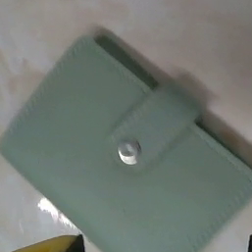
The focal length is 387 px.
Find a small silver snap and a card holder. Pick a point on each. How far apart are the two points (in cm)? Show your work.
Small silver snap: at (130, 152), depth: about 18.3 cm
Card holder: at (130, 173), depth: about 18.7 cm
Offset across the image: about 1.1 cm
Depth offset = 18.7 - 18.3 = 0.4 cm
Straight-line distance = sqrt(offset across the image^2 + depth offset^2) = sqrt(1.1^2 + 0.4^2) = 1.2 cm
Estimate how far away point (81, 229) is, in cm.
19.6
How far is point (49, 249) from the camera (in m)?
0.08
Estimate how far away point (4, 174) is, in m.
0.20
